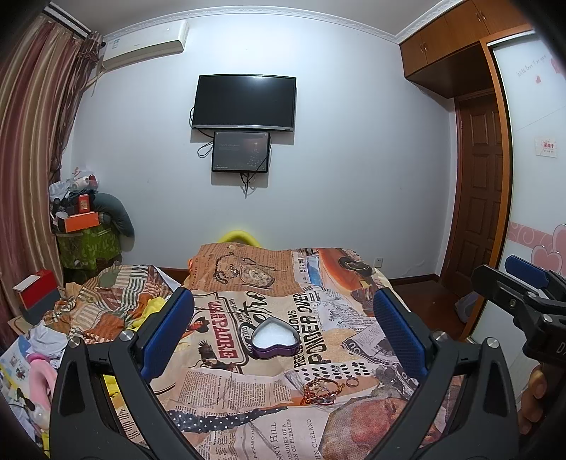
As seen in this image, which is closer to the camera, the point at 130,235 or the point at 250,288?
the point at 250,288

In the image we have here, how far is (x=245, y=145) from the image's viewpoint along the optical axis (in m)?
1.398

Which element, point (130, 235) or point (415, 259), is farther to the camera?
point (415, 259)

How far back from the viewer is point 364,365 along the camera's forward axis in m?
0.323

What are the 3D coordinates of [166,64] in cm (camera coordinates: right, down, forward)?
(-96.2, -135.4, 121.6)

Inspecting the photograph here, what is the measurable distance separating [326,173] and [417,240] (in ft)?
3.843

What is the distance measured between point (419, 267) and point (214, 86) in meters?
2.498

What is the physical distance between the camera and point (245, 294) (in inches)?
24.76

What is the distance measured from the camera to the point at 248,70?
52.72 inches

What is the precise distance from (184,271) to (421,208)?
201.7 cm

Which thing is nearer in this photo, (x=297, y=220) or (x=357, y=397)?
(x=357, y=397)

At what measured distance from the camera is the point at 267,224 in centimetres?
162.2

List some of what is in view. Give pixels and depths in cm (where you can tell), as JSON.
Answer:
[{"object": "red box", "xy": [35, 290]}, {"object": "purple heart-shaped jewelry box", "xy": [275, 339], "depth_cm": 41.0}, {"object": "TV", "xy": [244, 102], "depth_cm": 133.2}, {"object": "gold ring", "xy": [352, 382]}, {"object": "newspaper-print bedspread", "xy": [226, 392], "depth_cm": 26.9}]

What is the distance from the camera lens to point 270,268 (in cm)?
88.7

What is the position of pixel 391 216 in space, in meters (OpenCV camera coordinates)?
(0.949, -0.101, 1.750)

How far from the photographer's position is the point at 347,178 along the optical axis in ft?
5.320

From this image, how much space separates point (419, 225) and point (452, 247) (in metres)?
0.481

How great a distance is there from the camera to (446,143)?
167.2 cm
